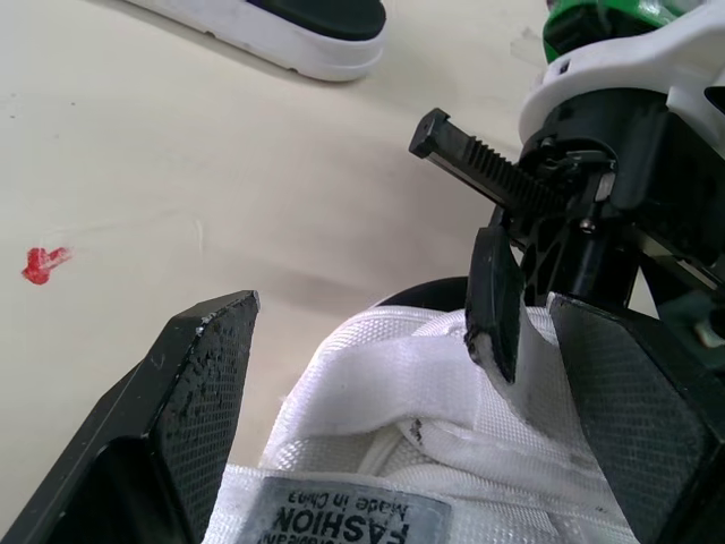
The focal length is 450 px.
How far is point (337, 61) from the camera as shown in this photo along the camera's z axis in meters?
0.230

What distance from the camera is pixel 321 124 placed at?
0.222 meters

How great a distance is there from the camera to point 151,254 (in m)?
0.154

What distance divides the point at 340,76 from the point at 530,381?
0.198m

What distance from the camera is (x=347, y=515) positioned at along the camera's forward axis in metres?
0.086

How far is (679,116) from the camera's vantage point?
114 millimetres

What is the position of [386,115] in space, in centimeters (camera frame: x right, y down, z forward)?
(1.3, -8.7, 24.5)

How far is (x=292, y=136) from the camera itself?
210 mm

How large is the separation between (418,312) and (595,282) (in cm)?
5.0

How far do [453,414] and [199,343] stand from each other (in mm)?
58

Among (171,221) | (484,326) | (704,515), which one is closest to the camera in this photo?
(704,515)

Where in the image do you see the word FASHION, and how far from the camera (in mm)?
(340, 516), 86 mm

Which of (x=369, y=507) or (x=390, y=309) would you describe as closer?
(x=369, y=507)

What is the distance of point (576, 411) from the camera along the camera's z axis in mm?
93

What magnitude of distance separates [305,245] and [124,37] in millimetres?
135

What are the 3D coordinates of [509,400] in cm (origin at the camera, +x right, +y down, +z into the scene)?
(3.0, 2.7, 9.4)

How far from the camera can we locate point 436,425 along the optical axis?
9.9 centimetres

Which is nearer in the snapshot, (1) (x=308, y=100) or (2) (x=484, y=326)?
(2) (x=484, y=326)
